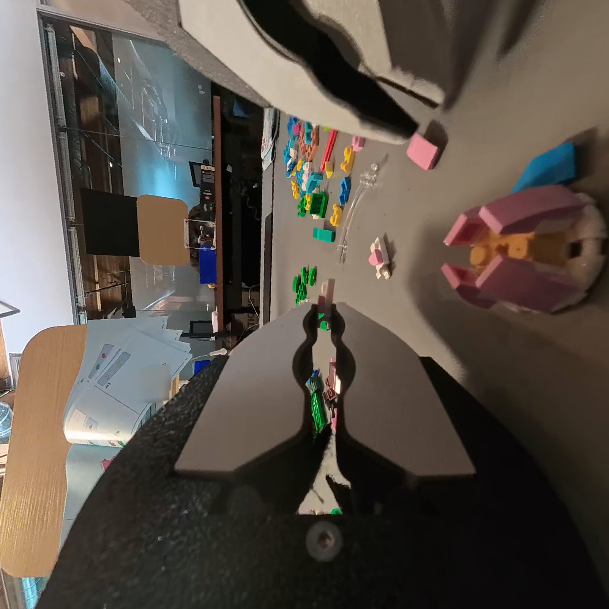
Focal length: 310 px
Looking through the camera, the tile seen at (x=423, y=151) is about 12 cm away.
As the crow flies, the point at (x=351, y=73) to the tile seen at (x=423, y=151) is 4 cm.
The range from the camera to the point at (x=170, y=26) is 13 cm.
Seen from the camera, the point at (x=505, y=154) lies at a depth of 9 cm.
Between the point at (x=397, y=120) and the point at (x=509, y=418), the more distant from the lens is the point at (x=397, y=120).
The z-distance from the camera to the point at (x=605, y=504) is 6 cm.
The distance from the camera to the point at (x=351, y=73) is 11 cm.
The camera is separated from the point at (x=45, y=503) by 42 cm.
